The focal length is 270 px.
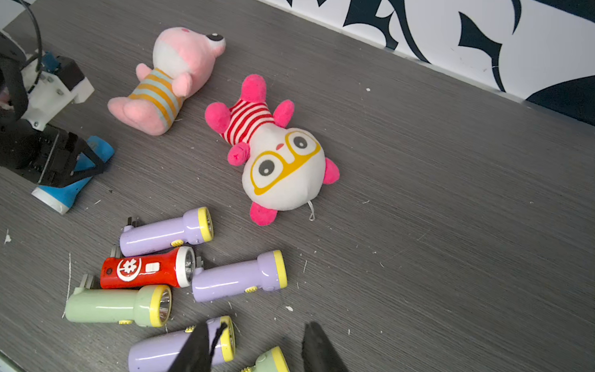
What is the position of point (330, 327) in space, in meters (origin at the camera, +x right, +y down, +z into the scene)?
(0.040, 0.171, 0.361)

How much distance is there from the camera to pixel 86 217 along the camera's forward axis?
1.207 feet

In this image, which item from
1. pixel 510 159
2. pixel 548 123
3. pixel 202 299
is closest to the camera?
pixel 202 299

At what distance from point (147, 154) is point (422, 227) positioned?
17.52 inches

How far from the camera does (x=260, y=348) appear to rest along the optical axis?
13.39 inches

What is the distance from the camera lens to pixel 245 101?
398mm

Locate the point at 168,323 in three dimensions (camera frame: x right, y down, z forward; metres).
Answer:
(-0.170, 0.168, 0.335)

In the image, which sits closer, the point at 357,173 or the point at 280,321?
the point at 280,321

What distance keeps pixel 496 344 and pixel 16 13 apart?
1.046m

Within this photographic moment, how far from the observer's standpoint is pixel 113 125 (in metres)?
0.427

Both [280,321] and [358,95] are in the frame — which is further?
[358,95]

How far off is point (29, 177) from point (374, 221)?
46.2 cm

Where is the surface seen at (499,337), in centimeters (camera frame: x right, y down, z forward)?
(25.7, 18.2, 38.8)

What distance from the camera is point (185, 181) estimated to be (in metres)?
0.408

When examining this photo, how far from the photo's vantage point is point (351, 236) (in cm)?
41.0

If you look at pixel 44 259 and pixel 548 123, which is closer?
pixel 44 259

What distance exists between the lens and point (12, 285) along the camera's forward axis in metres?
0.323

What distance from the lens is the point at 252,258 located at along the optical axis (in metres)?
0.379

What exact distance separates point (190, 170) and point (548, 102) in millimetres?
665

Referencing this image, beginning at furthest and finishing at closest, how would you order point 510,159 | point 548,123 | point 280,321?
1. point 548,123
2. point 510,159
3. point 280,321

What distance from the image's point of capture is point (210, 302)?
351 mm

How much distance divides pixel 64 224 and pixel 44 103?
173 mm

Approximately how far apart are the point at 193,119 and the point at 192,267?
0.238 metres
